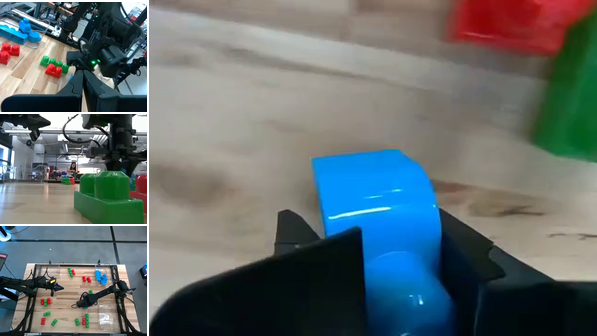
**Question:** The spot at (165, 115) and the red block @ (519, 23): which is further from the camera?
**Answer:** spot at (165, 115)

**Question:** The spot at (247, 223) and the blue block @ (380, 219): which is further from the camera?
**Answer:** spot at (247, 223)

**Question:** Straight-line distance, the spot at (155, 15) to the blue block @ (380, 219), in millimeters? No need to be exact. Just the number.
**Answer:** 107

**Question:** What's the camera's distance to the spot at (425, 153), in millimeters? No need to be exact. Just the number.
**Answer:** 119

**Question:** Quick sanity check: the spot at (489, 120) more than 53 mm out from the camera? Write 1 for yes and 0 for no.
**Answer:** 1

**Question:** The spot at (488, 57) is how far from the red block @ (519, 23), in millimeters? No need to be exact. Just the number.
**Answer:** 28

**Question:** what depth is the spot at (488, 57) at
(in millimeters) No need to be exact. Just the number.
**Answer:** 106

